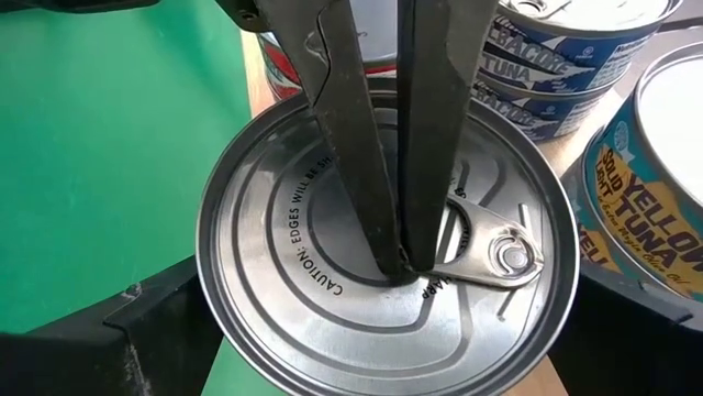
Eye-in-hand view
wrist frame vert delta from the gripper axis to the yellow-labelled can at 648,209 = Up 0.7 inches.
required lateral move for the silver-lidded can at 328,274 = Left.
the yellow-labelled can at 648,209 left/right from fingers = Right 2.8 inches.
